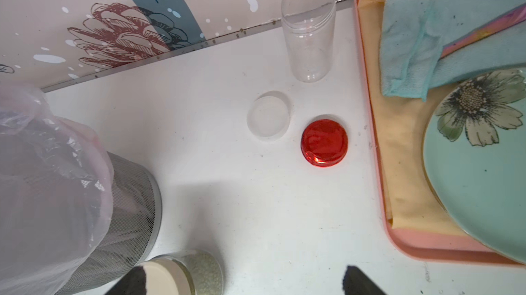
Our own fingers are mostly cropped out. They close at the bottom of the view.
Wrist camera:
Query: Teleop check — nudging the hand 7.5 cm forward, would it still be short of the pink tray near (424,245)?
A. No B. Yes
Result: B
Query: Alignment to the blue cloth near (436,11), two components please: lateral and vertical.
A. left 25.7 cm, down 10.3 cm B. right 25.7 cm, up 10.3 cm C. right 25.7 cm, down 10.3 cm D. left 25.7 cm, up 10.3 cm
Result: B
Query: Estimate depth: the blue cloth near (436,11).
A. 30.8 cm B. 15.3 cm
Result: A
Query: I need the distance from the fingertips to the teal plate near (497,132).
A. 34.1 cm B. 20.6 cm
Result: A
Query: How far are the tips of the gripper jaws from the shiny red round lid near (324,140)?
A. 49.4 cm B. 177.3 cm C. 93.6 cm D. 26.1 cm
Result: D
Query: Identify whether the pink tray near (424,245) is left or right of the gripper in the image.
A. left B. right
Result: B
